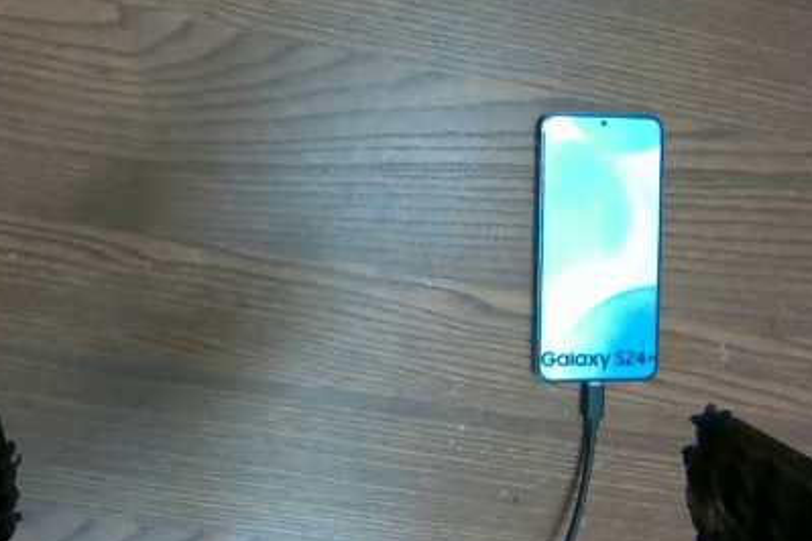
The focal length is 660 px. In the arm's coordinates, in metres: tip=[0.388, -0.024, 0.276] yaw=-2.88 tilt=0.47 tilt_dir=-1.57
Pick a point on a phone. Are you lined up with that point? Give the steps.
Phone: pixel (599, 147)
Where the gripper would land: (268, 274)
Offset right in the image: about 0.191 m
Offset up in the image: about 0.074 m
Image right, in the arm's axes = (cos(yaw), sin(yaw)) = (cos(-2.88), sin(-2.88)) = (-0.966, -0.259)
Image up, in the arm's axes = (-sin(yaw), cos(yaw)) = (0.259, -0.966)
Move = offset right * image right + offset up * image up = 0.191 * (-0.966, -0.259) + 0.074 * (0.259, -0.966) = (-0.165, -0.121) m
Target = tip + move = (0.388, -0.024) + (-0.165, -0.121) = (0.223, -0.145) m
Length of the move = sqrt((-0.165)^2 + (-0.121)^2) = 0.205 m
Lined up (within 0.02 m)? 0.205 >= 0.02, so no
